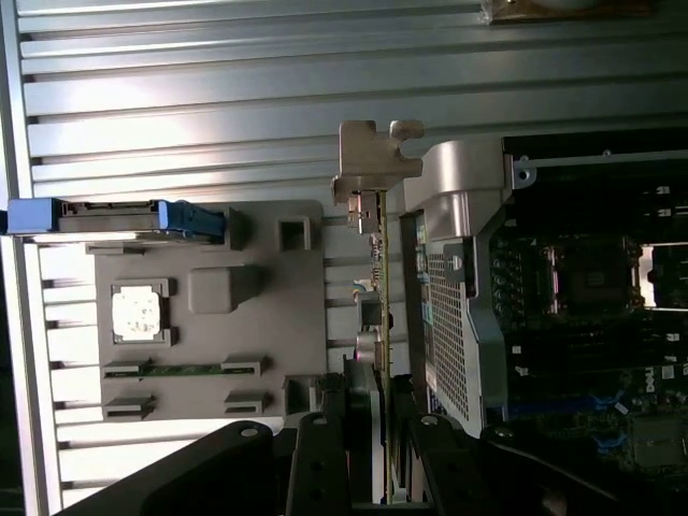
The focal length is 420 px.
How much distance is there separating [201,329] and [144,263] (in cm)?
8.3

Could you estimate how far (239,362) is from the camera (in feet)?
1.259

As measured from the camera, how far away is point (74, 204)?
0.840ft

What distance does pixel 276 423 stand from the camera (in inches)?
16.23

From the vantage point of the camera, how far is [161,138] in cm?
41.0

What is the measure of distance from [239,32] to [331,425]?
1.356ft

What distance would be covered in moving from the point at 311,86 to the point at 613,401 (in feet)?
1.369

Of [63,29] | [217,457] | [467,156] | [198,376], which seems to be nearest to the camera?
[217,457]

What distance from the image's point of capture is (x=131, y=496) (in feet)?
0.255

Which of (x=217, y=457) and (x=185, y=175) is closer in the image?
(x=217, y=457)

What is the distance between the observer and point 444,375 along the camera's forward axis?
0.332 m

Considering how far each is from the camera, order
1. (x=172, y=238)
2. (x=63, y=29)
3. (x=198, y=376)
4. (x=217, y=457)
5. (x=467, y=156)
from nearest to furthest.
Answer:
(x=217, y=457)
(x=467, y=156)
(x=172, y=238)
(x=198, y=376)
(x=63, y=29)

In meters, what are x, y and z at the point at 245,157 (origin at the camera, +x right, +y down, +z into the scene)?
(-0.095, -0.103, 0.411)

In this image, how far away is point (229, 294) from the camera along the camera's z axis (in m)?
0.267

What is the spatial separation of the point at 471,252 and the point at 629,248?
0.759 ft

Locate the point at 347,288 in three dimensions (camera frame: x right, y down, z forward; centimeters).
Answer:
(0.5, 2.5, 41.3)

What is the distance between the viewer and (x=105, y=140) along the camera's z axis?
41.0 centimetres

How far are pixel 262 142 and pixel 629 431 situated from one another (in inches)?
17.67

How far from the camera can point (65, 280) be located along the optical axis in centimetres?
41.2

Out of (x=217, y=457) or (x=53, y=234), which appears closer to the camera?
(x=217, y=457)

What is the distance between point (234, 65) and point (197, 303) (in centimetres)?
26.1

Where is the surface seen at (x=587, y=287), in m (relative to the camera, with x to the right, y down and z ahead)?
(0.230, 0.023, 0.396)
